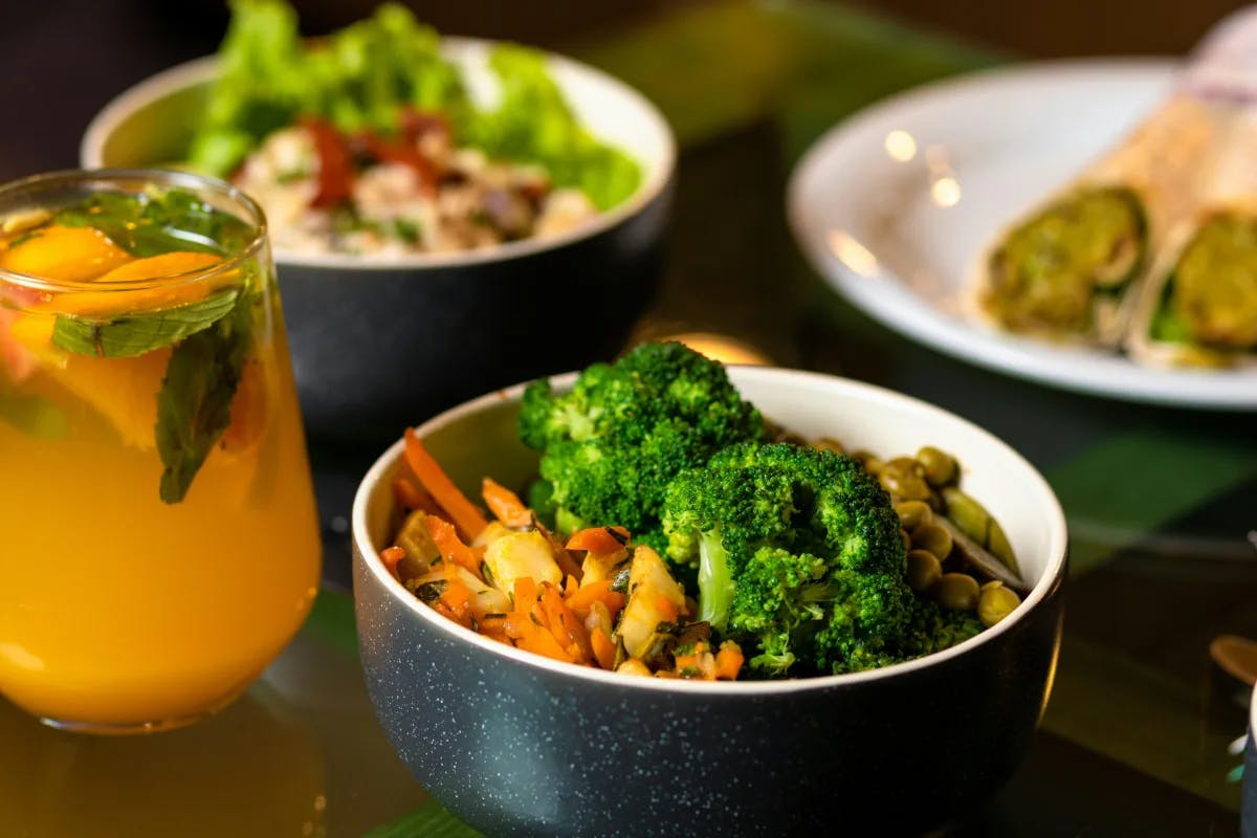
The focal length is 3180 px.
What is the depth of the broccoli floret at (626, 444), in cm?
66.2
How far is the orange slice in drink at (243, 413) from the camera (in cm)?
66.5
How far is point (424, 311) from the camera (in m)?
0.761
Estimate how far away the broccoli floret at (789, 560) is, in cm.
62.2
